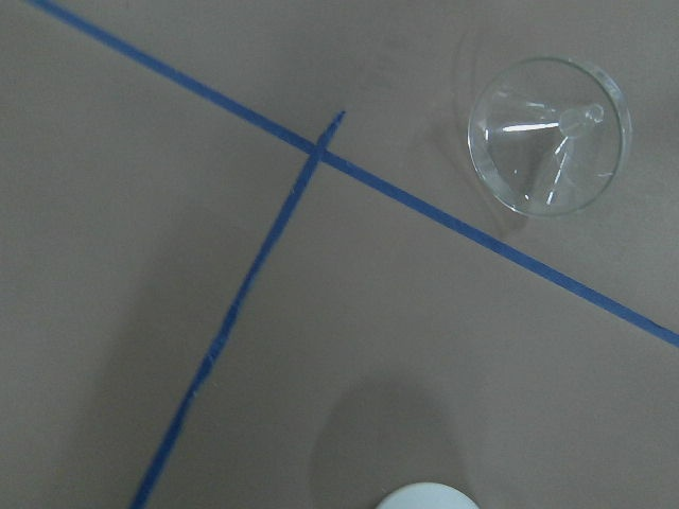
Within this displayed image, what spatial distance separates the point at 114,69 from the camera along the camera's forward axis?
430mm

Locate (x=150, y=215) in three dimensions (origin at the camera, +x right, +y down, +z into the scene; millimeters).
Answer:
(-159, -34, 414)

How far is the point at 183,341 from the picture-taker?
1.317 feet

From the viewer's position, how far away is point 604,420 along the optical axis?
1.306 feet

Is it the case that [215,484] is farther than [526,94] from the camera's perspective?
No

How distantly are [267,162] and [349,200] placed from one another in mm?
77

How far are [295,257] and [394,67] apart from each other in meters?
0.187

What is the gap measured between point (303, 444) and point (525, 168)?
0.295 metres

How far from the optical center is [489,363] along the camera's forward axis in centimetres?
40.2

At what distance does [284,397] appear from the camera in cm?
39.7

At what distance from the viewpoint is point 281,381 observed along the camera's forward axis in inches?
15.68

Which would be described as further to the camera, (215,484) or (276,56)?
(276,56)

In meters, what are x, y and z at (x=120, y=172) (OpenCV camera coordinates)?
(-0.186, -0.072, 0.419)

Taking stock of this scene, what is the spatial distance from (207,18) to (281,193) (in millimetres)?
173

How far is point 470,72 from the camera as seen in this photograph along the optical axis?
1.418 feet

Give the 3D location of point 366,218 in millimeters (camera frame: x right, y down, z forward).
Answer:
(23, -32, 414)

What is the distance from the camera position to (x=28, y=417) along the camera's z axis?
0.397 m

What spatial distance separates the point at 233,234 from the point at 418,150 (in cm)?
17.2

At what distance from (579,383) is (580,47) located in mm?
293

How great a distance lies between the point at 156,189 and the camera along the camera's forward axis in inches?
16.41
